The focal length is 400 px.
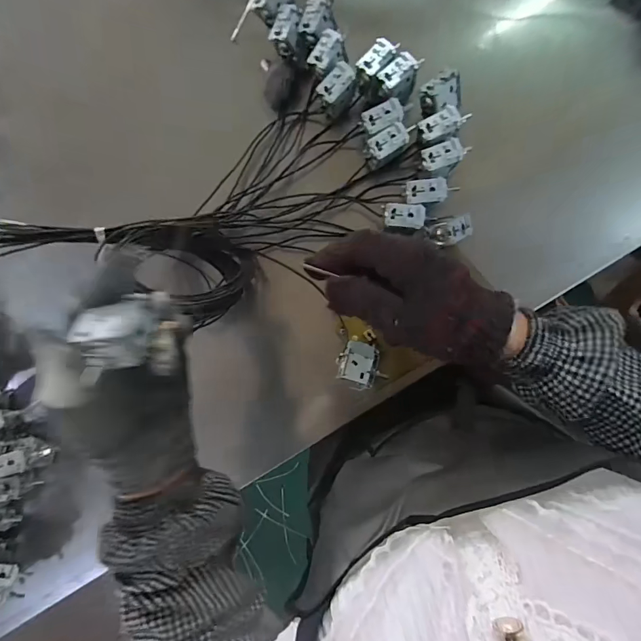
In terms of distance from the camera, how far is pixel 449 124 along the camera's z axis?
39.9 centimetres

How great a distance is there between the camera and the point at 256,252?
0.47 m

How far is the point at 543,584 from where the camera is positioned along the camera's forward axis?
0.605 feet

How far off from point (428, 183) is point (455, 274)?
15.7 centimetres

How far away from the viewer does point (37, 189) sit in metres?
0.58

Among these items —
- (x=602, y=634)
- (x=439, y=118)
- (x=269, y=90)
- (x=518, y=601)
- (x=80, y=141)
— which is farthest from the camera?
(x=80, y=141)

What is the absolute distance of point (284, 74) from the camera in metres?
0.45

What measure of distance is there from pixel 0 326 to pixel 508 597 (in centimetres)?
64.2

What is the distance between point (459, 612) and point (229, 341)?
474mm

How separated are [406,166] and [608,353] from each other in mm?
285

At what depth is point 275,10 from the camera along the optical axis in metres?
0.43

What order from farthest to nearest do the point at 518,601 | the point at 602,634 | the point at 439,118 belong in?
the point at 439,118 → the point at 518,601 → the point at 602,634

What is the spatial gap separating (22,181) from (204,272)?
1.087 ft

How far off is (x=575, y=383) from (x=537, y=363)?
0.03 metres

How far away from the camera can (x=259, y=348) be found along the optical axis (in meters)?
0.62

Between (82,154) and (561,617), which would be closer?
(561,617)

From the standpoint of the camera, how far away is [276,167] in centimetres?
48.9

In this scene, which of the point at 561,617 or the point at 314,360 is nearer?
the point at 561,617

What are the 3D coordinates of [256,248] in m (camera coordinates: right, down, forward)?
(-0.076, -0.086, 0.472)

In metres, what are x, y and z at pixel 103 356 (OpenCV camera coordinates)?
(-0.127, 0.021, 0.234)

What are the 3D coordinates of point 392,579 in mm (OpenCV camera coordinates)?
(38, 135, 209)

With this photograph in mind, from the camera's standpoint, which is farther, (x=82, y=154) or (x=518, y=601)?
(x=82, y=154)

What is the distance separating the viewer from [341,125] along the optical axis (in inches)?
18.71
